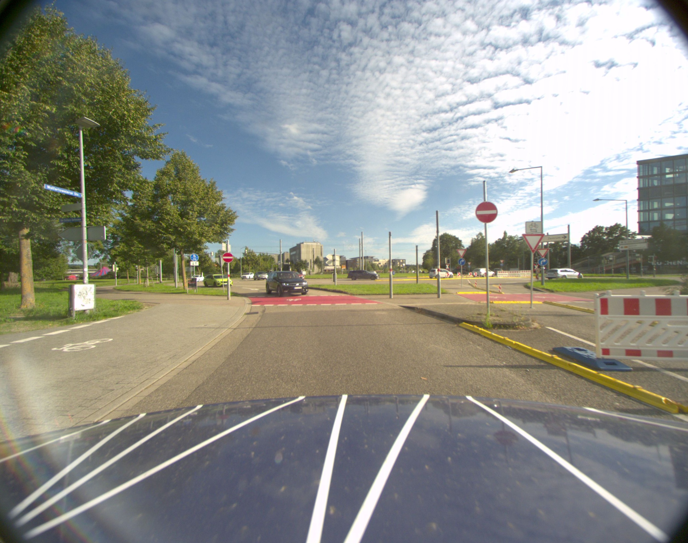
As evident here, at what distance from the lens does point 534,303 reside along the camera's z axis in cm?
1102

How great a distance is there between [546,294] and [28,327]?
24.4m

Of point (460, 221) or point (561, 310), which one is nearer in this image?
point (460, 221)

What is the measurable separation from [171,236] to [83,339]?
537 inches

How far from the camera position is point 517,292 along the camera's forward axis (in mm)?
16706

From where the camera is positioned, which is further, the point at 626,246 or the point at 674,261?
the point at 674,261

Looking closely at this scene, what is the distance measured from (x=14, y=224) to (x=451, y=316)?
1589 cm

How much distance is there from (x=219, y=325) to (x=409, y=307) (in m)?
7.55

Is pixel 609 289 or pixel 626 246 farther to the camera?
pixel 626 246

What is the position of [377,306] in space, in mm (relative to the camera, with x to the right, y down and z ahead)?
(1501, 1481, 11126)

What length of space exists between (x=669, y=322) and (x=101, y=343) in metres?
11.0

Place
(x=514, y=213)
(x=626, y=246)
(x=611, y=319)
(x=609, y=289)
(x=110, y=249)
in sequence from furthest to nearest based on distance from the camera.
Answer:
(x=110, y=249) → (x=626, y=246) → (x=609, y=289) → (x=514, y=213) → (x=611, y=319)

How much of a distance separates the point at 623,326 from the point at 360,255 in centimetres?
5253

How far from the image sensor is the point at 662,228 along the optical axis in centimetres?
5132

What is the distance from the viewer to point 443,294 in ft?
48.6

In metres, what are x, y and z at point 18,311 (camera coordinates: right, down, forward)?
(-12.60, 1.45, 9.33)

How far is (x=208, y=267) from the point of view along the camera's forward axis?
7347 cm

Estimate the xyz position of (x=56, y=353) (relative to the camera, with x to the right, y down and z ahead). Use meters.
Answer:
(-6.34, 1.73, 5.30)

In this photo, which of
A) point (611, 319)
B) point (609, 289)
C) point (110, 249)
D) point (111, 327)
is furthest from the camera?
point (110, 249)

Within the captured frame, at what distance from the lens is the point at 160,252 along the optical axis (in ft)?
59.9

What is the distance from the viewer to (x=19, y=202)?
8.47 metres

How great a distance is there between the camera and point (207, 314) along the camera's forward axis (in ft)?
31.5

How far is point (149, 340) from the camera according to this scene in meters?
6.22
